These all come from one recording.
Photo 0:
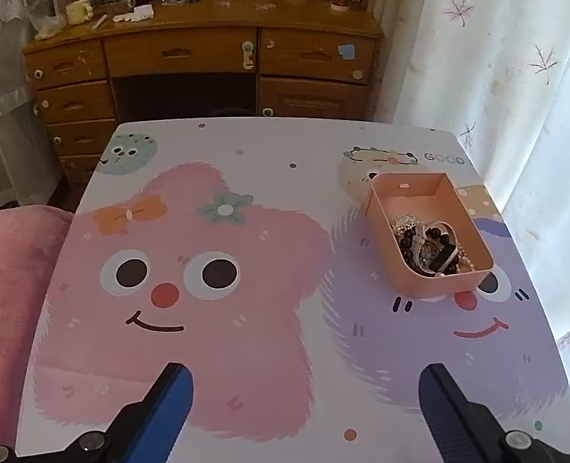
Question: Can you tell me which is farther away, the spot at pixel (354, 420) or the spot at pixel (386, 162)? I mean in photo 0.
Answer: The spot at pixel (386, 162)

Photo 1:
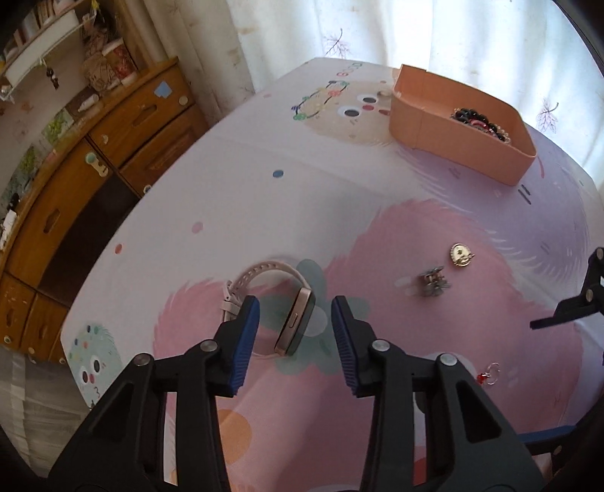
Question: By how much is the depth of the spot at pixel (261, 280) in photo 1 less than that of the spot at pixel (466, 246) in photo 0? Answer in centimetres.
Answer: 30.0 cm

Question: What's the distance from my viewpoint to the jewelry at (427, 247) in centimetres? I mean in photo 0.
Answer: Approximately 45.4 cm

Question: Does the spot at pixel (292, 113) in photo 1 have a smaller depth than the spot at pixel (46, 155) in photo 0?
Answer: Yes

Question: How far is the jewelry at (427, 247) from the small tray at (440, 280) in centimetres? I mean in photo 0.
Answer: Approximately 6.7 cm

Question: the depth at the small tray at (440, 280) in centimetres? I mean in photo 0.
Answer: Approximately 39.7 cm

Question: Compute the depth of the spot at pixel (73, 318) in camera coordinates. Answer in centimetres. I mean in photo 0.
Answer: Approximately 38.8 cm

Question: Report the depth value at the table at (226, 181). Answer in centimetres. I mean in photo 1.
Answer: Approximately 23.0 cm

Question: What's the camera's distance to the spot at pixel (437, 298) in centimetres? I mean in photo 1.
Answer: Approximately 14.1 cm

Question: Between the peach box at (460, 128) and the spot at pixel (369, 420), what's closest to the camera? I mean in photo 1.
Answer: The spot at pixel (369, 420)

